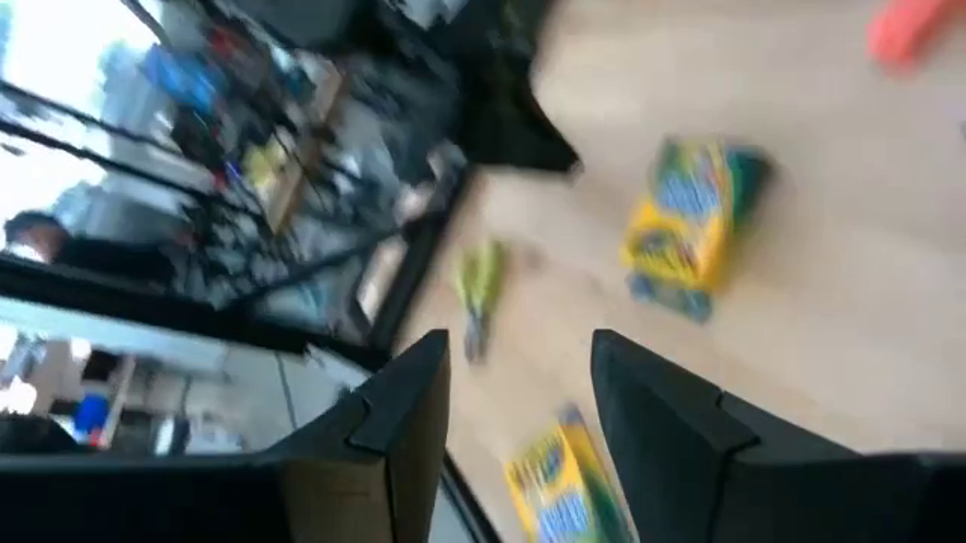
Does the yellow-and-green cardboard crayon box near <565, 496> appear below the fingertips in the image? yes
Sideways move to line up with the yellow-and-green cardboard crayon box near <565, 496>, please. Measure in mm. right by 49 mm
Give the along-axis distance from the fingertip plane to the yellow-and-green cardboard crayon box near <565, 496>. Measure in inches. 7 in
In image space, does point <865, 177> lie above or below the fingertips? above
